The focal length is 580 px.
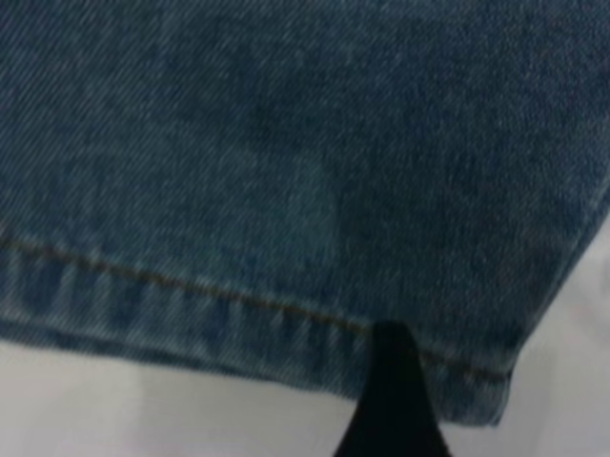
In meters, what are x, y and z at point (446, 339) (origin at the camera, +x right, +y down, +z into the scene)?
(0.033, 0.025, 0.142)

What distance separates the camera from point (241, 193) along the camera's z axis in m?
0.132

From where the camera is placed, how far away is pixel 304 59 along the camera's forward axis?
0.408ft

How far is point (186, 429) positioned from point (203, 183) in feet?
0.213

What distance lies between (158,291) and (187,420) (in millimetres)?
37

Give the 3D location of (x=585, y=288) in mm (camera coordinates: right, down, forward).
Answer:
(70, 13, 150)

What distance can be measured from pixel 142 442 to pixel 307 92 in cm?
9.7

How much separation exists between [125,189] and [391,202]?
60 millimetres

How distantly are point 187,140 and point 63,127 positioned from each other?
1.00 inches

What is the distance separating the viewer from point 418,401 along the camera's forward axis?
0.303 feet

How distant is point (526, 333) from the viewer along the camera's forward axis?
5.63 inches

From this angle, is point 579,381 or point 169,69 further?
point 579,381

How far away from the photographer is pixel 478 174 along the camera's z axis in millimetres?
135

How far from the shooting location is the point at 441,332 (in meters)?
0.142

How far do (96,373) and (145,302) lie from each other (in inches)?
0.95

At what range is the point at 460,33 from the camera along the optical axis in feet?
0.412

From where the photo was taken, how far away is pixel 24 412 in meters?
0.144

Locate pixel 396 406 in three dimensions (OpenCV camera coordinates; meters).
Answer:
(0.013, 0.026, 0.091)

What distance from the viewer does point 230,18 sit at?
120mm

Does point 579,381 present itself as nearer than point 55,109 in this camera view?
No
